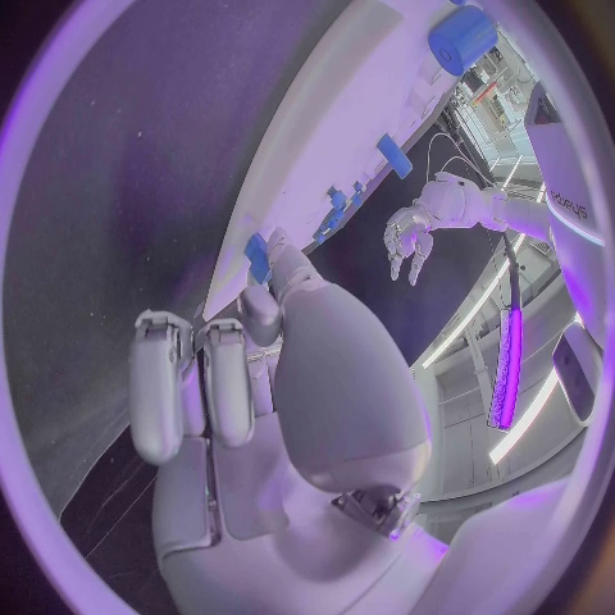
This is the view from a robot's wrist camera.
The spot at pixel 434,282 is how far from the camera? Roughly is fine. 111 cm.
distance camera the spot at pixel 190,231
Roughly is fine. 7 cm.
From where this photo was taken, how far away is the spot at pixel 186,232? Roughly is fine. 6 cm.
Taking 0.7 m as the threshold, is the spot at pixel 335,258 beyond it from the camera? Yes.
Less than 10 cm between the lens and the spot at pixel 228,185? Yes.
